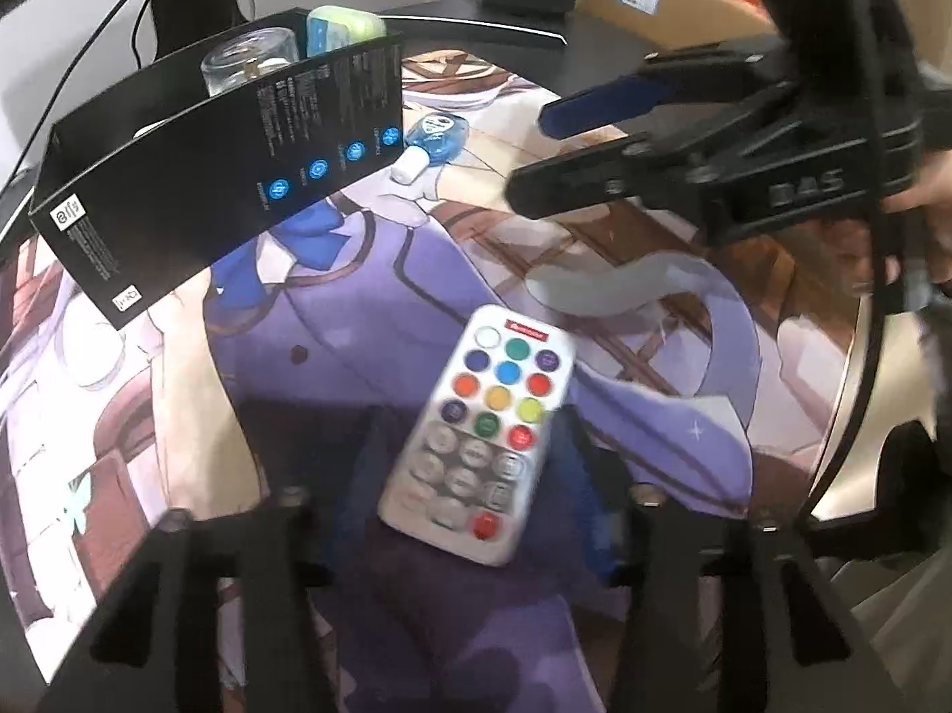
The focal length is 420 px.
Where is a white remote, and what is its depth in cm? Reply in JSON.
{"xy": [464, 479], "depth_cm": 11.8}
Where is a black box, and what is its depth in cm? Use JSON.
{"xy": [133, 213], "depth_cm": 11.7}
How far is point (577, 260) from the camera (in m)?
0.179
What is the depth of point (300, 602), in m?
0.051
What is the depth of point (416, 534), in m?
0.109
